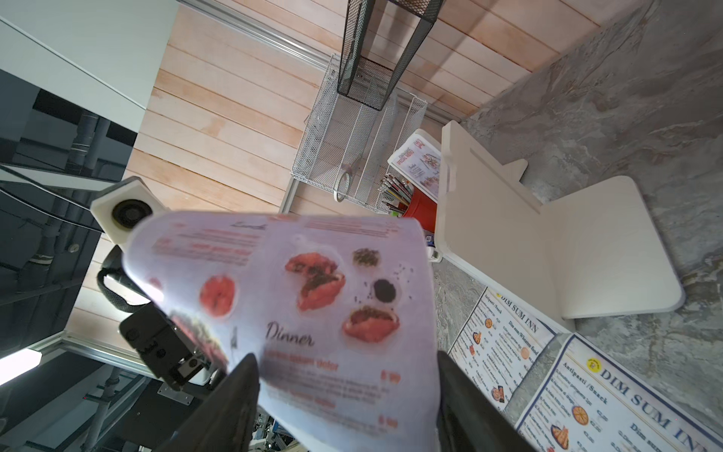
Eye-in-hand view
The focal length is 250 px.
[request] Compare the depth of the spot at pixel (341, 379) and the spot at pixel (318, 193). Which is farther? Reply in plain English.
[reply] It would be the spot at pixel (318, 193).
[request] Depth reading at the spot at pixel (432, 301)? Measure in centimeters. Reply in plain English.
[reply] Depth: 8.5 cm.
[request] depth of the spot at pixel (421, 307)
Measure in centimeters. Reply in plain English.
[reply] Close to 8.4 cm.
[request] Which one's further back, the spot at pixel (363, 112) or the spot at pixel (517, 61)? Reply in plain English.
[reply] My answer is the spot at pixel (363, 112).
